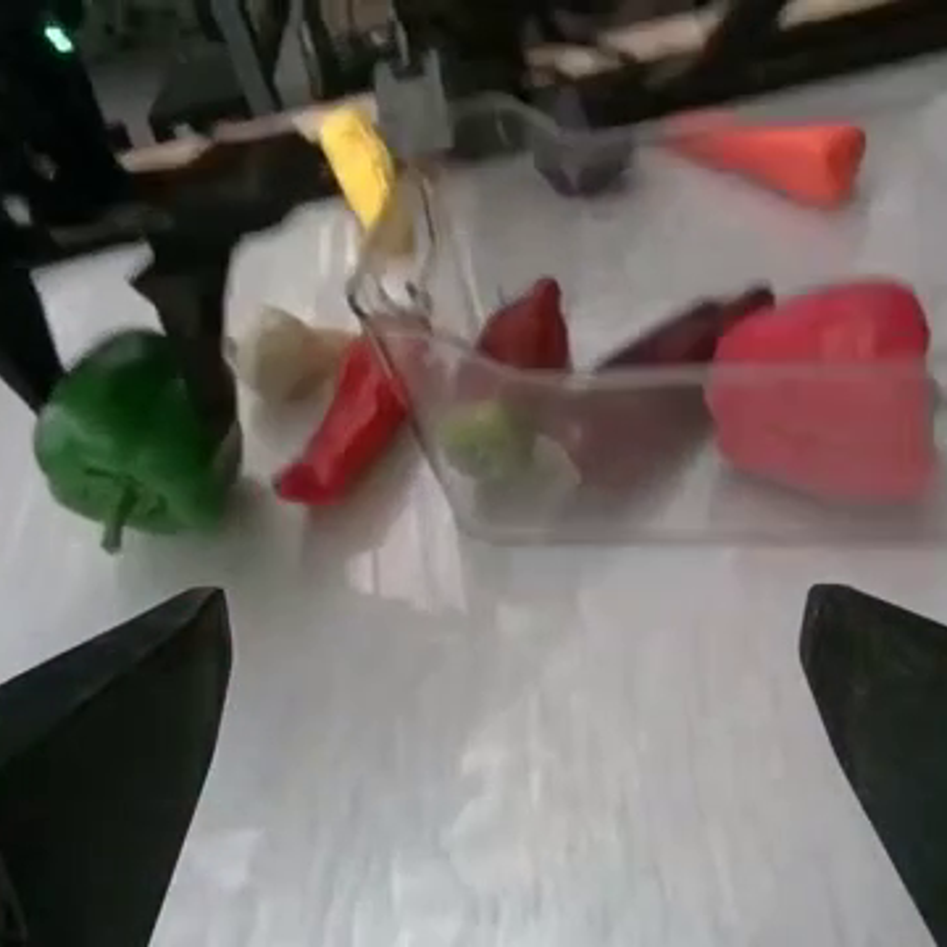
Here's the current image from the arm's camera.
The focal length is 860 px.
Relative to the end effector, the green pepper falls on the left.
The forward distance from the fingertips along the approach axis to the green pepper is 201 mm.
